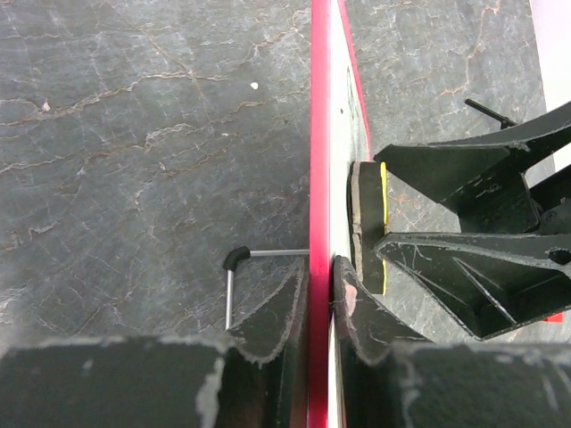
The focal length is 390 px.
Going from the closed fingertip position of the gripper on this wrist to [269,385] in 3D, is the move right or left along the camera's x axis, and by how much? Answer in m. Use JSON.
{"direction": "left", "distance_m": 0.016}

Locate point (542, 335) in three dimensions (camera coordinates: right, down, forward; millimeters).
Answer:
(466, 222, 651)

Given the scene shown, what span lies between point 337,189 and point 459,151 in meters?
0.112

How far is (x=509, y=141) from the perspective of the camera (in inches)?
8.21

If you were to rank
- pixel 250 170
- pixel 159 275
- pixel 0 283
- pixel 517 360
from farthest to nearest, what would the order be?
pixel 250 170 > pixel 159 275 > pixel 0 283 > pixel 517 360

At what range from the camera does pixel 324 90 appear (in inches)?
5.07

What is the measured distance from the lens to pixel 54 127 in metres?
0.265

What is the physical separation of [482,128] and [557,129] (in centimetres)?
39.8

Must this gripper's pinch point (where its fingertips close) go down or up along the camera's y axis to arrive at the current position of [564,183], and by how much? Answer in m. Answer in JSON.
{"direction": "up", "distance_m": 0.037}

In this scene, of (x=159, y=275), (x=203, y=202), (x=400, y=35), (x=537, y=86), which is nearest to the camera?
(x=159, y=275)

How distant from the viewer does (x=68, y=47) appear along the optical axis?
27.1 centimetres

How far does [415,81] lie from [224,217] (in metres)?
0.308

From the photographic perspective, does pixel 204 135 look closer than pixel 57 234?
No

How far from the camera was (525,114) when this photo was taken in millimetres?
642

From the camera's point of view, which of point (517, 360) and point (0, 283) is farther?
point (0, 283)

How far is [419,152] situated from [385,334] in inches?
6.64

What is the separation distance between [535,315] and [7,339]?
0.298 meters

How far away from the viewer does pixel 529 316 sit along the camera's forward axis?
17.4 centimetres

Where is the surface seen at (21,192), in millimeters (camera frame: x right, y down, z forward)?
(-162, -14, 255)

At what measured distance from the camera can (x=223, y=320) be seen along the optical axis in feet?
1.064

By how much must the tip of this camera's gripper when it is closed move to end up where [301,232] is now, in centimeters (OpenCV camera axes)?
(0.2, -0.2, 22.0)

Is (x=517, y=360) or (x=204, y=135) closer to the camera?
(x=517, y=360)

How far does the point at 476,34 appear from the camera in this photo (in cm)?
55.7

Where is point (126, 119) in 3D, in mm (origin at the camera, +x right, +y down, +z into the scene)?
(-113, -67, 289)

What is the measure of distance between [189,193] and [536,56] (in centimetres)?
71.3

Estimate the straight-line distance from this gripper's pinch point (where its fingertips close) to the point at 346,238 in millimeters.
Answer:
26

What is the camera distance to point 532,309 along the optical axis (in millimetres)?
174
